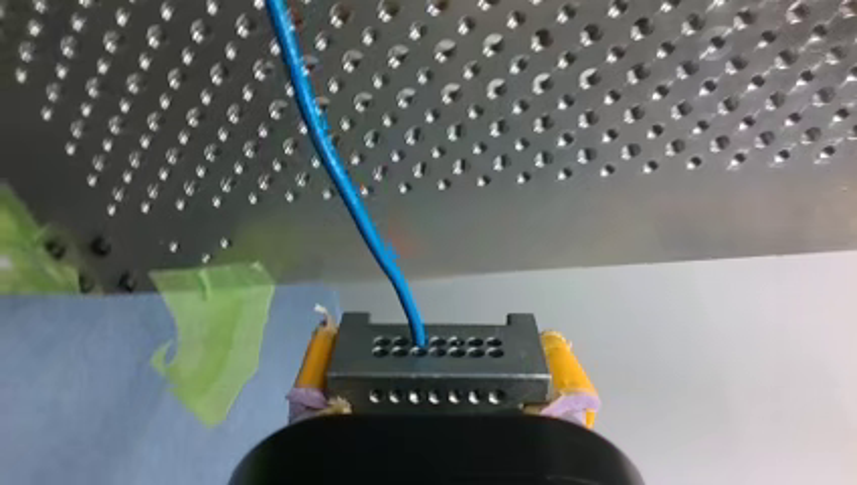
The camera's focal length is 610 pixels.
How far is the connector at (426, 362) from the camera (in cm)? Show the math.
Physical span ≈ 4.1 cm
Opposite edges: (328, 362), (546, 362)
Apparent span = 546 - 328 = 218 px
Distance = focal length * physical span / apparent span = 610 * 4.1 / 218 = 11.5 cm
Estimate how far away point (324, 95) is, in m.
0.275
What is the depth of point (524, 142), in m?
0.290
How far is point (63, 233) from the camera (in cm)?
34.5
